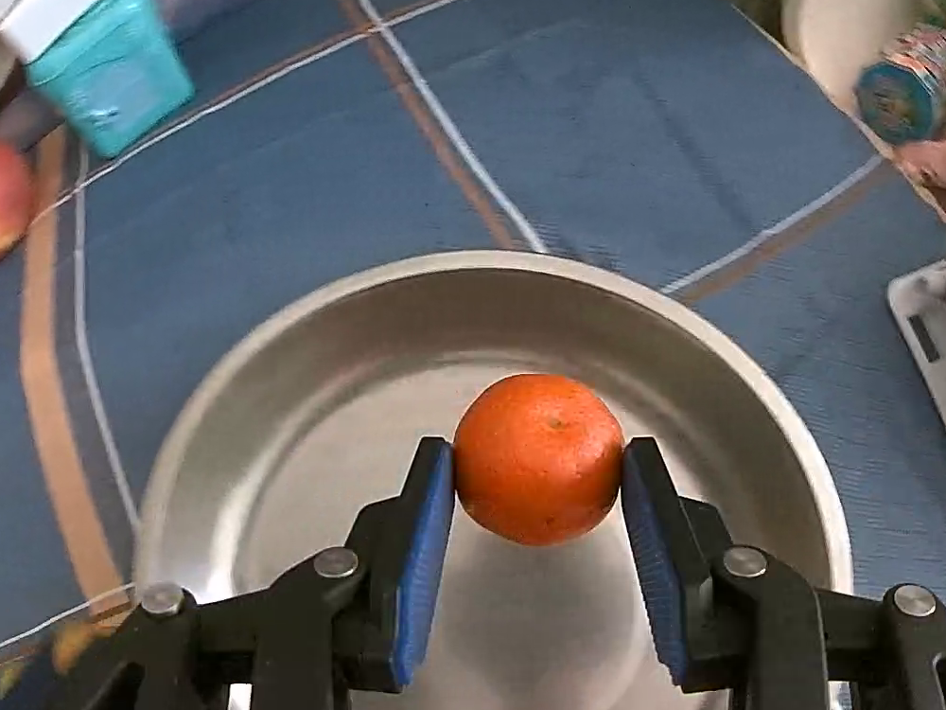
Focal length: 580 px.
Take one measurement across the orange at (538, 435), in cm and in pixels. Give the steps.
Real size ≈ 3.9 cm
Opposite edges: (538, 373), (538, 546)
Size in the image = 546 − 373 = 173 px
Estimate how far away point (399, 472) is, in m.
0.199
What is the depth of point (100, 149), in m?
0.260
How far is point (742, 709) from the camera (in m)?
0.053
